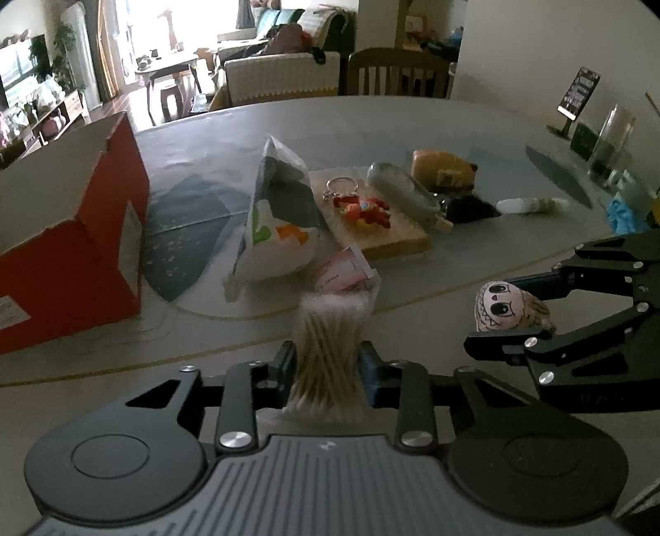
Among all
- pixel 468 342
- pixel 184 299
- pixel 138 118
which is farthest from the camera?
pixel 138 118

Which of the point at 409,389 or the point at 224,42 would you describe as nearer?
the point at 409,389

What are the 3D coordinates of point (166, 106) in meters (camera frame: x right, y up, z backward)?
(-1.659, 1.756, -2.537)

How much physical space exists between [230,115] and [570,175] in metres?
0.63

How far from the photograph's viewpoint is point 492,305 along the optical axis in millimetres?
169

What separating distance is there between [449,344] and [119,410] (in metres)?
0.21

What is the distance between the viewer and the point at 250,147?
394 millimetres

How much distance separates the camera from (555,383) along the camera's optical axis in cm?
9.3

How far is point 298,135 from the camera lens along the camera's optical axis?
41.7cm

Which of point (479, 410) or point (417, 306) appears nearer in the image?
point (479, 410)

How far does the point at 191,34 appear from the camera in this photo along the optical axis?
9.838 feet

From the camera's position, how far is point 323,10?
1.51 metres

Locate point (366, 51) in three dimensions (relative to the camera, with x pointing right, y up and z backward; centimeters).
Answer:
(14.1, 79.1, -87.5)

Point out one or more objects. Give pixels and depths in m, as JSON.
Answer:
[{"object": "red box", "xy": [74, 247], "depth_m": 0.148}, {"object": "tabletop", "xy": [412, 124], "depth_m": 0.465}]

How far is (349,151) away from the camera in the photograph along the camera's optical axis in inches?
15.33

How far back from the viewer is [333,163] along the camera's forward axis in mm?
367

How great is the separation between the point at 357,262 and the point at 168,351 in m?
0.15

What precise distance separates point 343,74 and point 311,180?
1.87 metres
